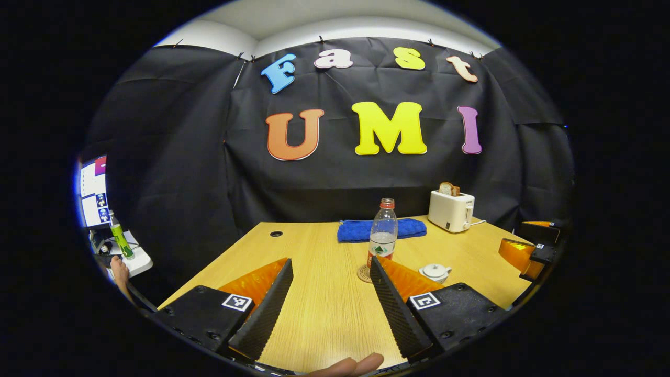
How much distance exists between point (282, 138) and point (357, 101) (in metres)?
0.411

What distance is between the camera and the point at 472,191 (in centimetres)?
63.3

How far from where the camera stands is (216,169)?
70.4cm

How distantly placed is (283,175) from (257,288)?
70.7 centimetres

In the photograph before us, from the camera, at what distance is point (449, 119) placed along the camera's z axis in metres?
0.608

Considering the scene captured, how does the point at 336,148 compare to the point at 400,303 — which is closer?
the point at 400,303

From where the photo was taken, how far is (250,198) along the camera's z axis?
31.25 inches

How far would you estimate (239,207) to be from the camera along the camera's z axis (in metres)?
0.790

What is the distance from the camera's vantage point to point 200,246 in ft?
1.949

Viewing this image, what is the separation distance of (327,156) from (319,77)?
49.8 centimetres

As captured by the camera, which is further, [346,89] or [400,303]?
[346,89]

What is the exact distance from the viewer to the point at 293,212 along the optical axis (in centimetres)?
78.0

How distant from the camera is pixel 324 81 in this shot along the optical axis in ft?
2.220

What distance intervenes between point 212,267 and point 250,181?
527 millimetres

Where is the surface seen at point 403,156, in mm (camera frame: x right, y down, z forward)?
(326, -187, 715)

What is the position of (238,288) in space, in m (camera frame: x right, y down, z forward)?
(-0.063, 0.072, 0.080)

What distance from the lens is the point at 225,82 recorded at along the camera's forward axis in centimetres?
63.3

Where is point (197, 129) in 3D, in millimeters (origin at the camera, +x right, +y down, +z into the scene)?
(-672, -352, 564)

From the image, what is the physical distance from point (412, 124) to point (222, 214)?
1.082 metres

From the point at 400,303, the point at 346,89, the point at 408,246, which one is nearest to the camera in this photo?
the point at 400,303

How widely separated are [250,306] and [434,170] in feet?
2.731

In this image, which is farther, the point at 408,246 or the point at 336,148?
the point at 336,148

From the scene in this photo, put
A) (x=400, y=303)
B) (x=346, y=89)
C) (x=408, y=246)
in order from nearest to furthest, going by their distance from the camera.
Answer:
(x=400, y=303) → (x=408, y=246) → (x=346, y=89)
